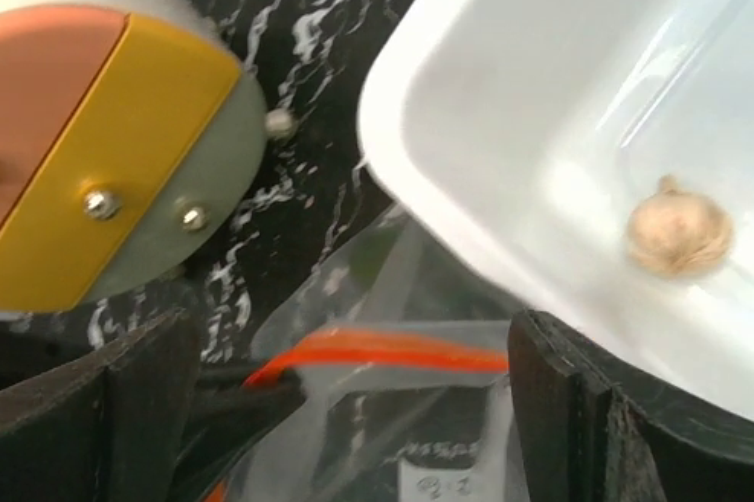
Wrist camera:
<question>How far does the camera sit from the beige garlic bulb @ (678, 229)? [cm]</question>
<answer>31.2 cm</answer>
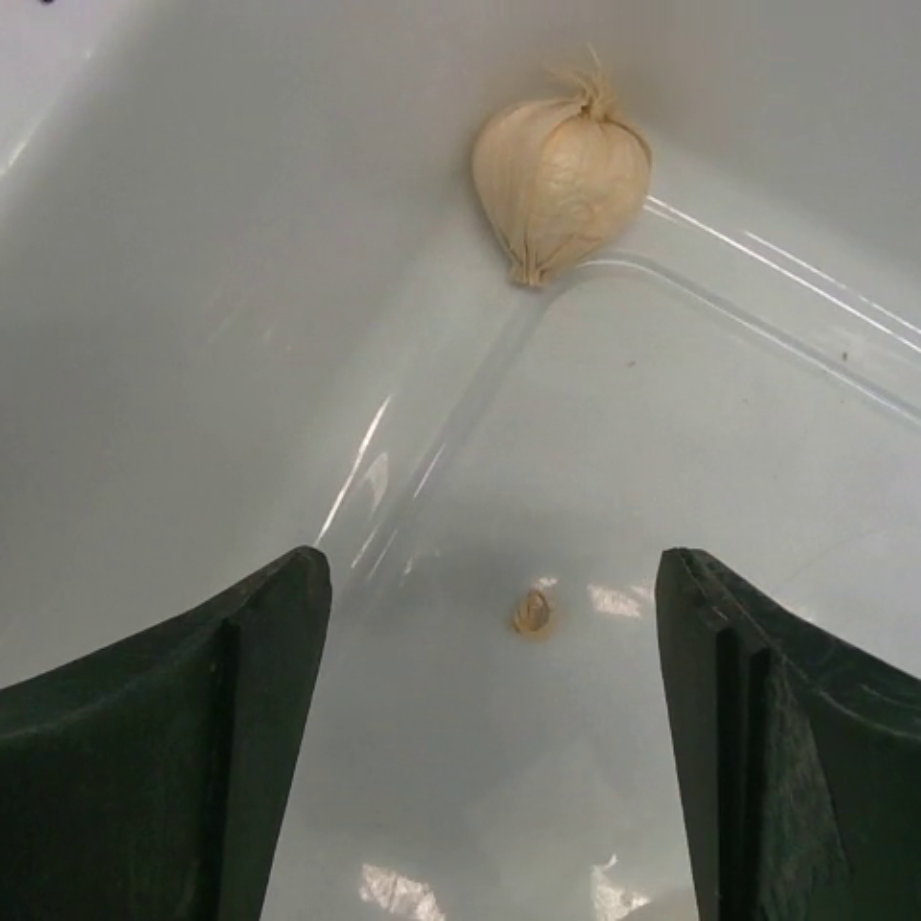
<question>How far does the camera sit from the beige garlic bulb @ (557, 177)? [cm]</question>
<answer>21.7 cm</answer>
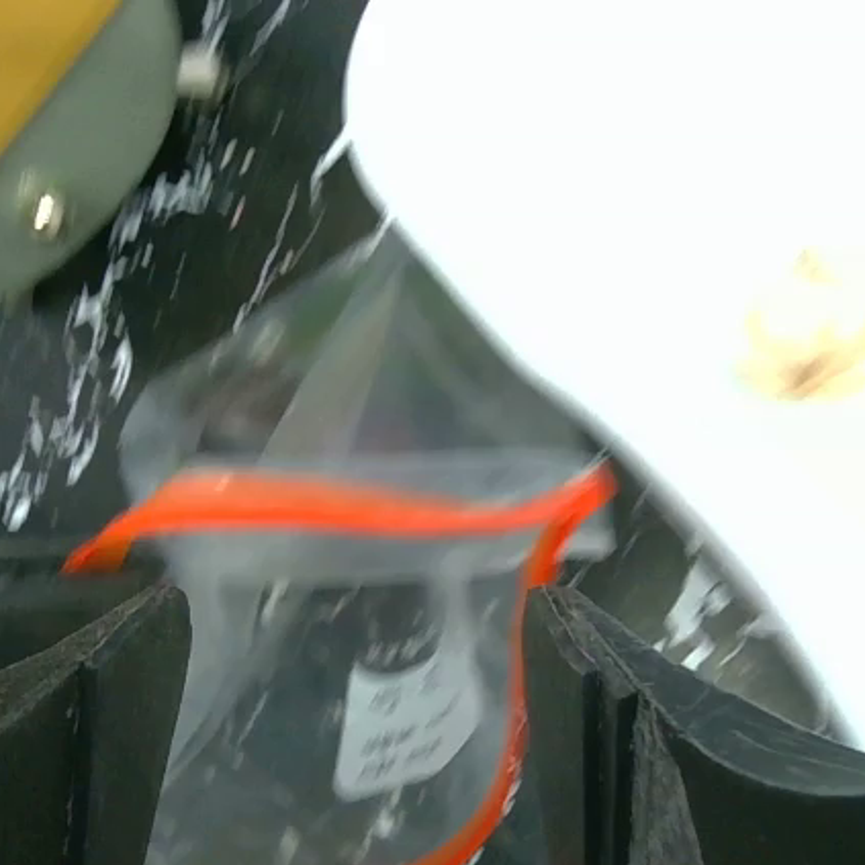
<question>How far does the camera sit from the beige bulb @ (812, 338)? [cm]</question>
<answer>27.1 cm</answer>
